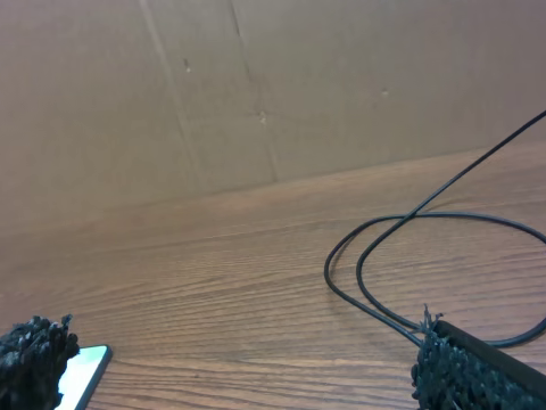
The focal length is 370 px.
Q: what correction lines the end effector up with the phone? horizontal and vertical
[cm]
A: Left by 15.9 centimeters, then down by 22.7 centimeters.
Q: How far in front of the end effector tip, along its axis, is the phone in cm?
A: 17.9 centimeters.
